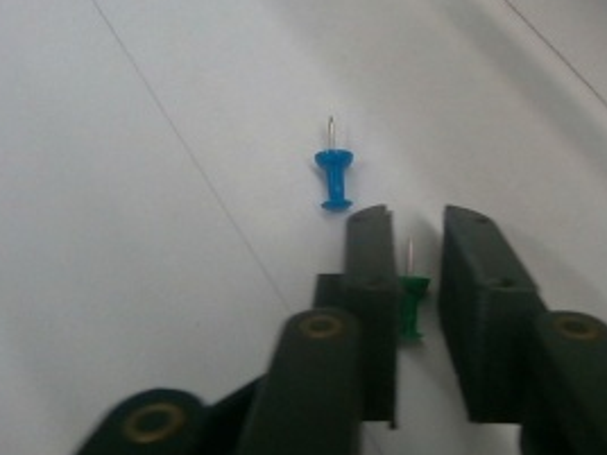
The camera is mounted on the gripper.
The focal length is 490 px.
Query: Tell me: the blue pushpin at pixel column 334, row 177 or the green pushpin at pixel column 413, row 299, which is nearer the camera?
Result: The green pushpin.
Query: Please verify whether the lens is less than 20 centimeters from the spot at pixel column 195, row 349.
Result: Yes.
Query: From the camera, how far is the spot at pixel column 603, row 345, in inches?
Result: About 2.4 inches.
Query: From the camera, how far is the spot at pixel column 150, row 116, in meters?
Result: About 0.134 meters.
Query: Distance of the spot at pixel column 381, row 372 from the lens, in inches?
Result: About 2.9 inches.
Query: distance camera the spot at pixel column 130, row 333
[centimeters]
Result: About 11.8 centimeters.
